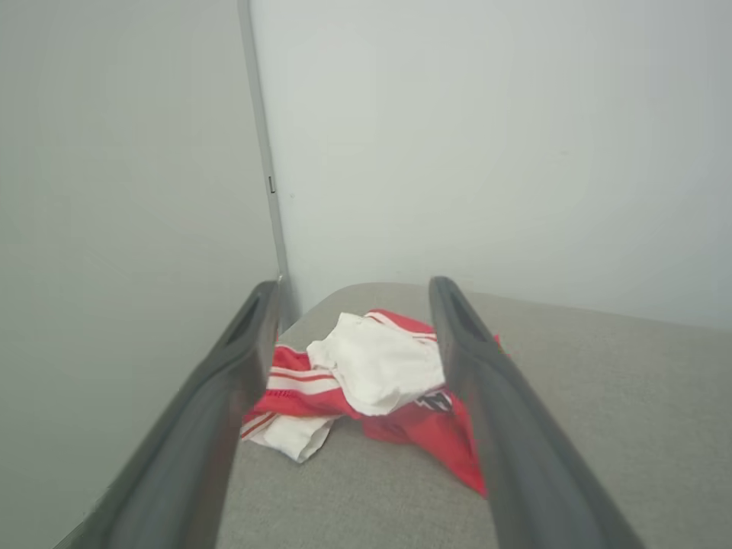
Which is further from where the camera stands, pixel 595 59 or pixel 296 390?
pixel 595 59

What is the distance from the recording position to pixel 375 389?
0.283 metres

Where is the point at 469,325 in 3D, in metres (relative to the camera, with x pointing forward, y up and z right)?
(0.089, -0.012, 0.025)

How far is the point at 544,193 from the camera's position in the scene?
0.598m

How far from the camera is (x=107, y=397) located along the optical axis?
56.1 centimetres

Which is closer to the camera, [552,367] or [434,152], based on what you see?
[552,367]

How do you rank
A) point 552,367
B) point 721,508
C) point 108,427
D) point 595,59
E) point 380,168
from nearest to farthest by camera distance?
point 721,508
point 552,367
point 595,59
point 108,427
point 380,168

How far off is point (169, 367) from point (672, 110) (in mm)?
877

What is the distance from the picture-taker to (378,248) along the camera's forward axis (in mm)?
775

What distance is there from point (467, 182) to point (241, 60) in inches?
19.01

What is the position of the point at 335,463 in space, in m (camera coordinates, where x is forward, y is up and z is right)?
(0.287, -0.144, -0.024)

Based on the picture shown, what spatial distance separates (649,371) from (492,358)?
0.366 meters

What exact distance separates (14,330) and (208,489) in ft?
1.821

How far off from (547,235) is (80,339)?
0.731 meters

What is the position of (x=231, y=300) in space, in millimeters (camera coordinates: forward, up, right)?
(758, -53, -272)

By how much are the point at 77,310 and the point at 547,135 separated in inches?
28.76

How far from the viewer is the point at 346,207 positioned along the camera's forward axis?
769mm

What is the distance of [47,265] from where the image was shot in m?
0.467

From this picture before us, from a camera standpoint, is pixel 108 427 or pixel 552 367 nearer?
pixel 552 367

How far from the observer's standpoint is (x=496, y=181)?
0.622 metres

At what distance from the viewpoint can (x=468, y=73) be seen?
0.577 meters

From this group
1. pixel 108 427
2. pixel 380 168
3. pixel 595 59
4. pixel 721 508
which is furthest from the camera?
pixel 380 168

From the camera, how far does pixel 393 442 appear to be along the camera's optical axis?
0.296 meters
